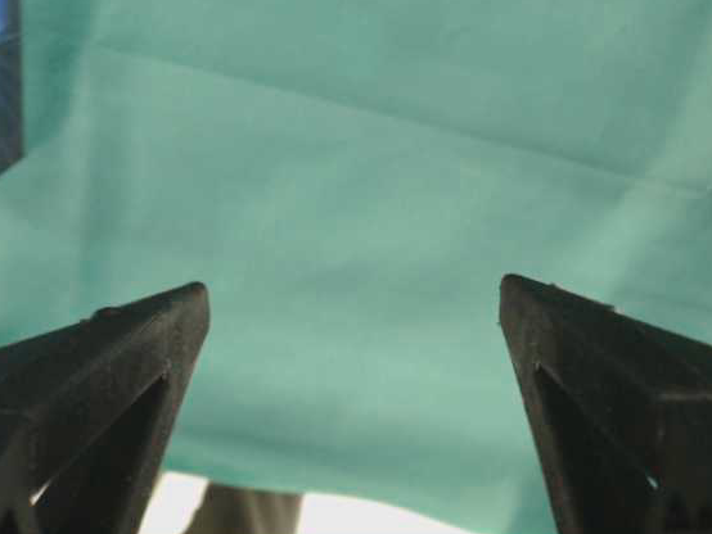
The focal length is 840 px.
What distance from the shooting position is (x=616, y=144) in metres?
0.378

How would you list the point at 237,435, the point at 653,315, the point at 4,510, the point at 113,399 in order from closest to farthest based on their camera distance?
the point at 4,510 → the point at 113,399 → the point at 653,315 → the point at 237,435

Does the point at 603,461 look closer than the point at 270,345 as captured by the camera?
Yes

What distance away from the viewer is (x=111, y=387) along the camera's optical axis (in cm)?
11.8

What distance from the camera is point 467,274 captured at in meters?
0.415

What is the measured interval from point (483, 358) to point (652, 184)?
121 mm

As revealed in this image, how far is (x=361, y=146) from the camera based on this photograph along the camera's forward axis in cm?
39.5

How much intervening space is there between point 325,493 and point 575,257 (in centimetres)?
20.1

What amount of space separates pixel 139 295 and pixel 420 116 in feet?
0.588

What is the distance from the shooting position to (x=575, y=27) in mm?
359

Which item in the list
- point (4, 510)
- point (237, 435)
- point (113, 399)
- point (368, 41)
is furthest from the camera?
point (237, 435)

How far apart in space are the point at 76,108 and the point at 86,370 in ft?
1.063

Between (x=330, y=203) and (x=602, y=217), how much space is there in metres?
0.129

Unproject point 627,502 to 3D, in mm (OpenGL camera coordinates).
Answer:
(38, -33, -116)

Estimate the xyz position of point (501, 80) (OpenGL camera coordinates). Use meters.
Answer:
(0.065, 0.083, -0.373)

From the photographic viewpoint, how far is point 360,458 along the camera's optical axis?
18.56 inches

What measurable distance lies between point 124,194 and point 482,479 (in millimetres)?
248

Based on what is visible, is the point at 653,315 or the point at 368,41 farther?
the point at 653,315

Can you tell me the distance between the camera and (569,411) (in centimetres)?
13.0

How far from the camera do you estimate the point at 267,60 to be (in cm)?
38.3

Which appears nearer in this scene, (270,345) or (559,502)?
(559,502)

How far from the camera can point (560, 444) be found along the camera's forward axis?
12.8 centimetres

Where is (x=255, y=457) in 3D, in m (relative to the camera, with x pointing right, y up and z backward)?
(-0.058, -0.110, -0.481)
